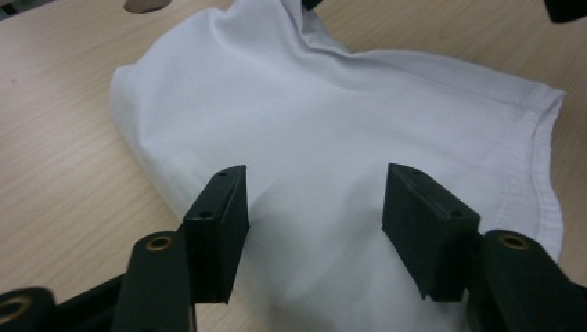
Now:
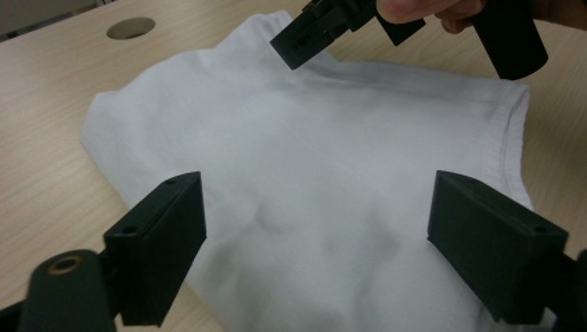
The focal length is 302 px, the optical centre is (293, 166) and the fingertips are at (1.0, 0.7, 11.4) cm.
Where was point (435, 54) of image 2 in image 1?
[456, 35]
